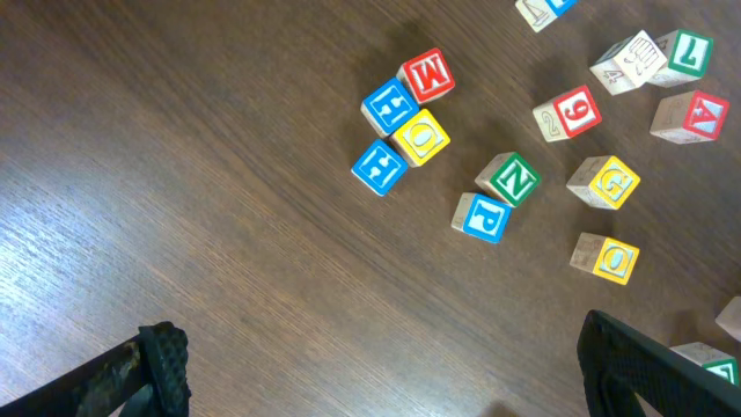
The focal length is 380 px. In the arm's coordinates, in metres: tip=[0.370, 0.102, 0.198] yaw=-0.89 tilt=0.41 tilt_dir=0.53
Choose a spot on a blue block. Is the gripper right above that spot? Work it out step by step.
Blue block: pixel (379, 168)
Spot straight below the gripper: (352, 239)
Offset right in the picture ≈ 0.018 m
Offset up in the picture ≈ 0.055 m
Picture right, in the arm's axes = (cos(yaw), sin(yaw)) = (cos(-0.89), sin(-0.89)) = (0.629, -0.777)
Picture up, in the arm's axes = (-sin(yaw), cos(yaw)) = (0.777, 0.629)
Move = offset right · picture right + offset up · picture up = 0.018 · (0.629, -0.777) + 0.055 · (0.777, 0.629) = (0.054, 0.021) m
New position = tip + move = (0.370, 0.102) + (0.054, 0.021) = (0.424, 0.123) m
Length of the move = √(0.054² + 0.021²) = 0.058 m
Lined up (within 0.02 m)? 0.058 ≥ 0.02, so no
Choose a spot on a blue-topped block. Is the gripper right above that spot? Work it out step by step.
Blue-topped block: pixel (389, 108)
Spot straight below the gripper: (352, 239)
Offset right in the picture ≈ 0.025 m
Offset up in the picture ≈ 0.098 m
Picture right, in the arm's axes = (cos(yaw), sin(yaw)) = (cos(-0.89), sin(-0.89)) = (0.629, -0.777)
Picture up, in the arm's axes = (-sin(yaw), cos(yaw)) = (0.777, 0.629)
Move = offset right · picture right + offset up · picture up = 0.025 · (0.629, -0.777) + 0.098 · (0.777, 0.629) = (0.092, 0.042) m
New position = tip + move = (0.370, 0.102) + (0.092, 0.042) = (0.462, 0.144) m
Length of the move = √(0.092² + 0.042²) = 0.101 m
Lined up (within 0.02 m)? 0.101 ≥ 0.02, so no
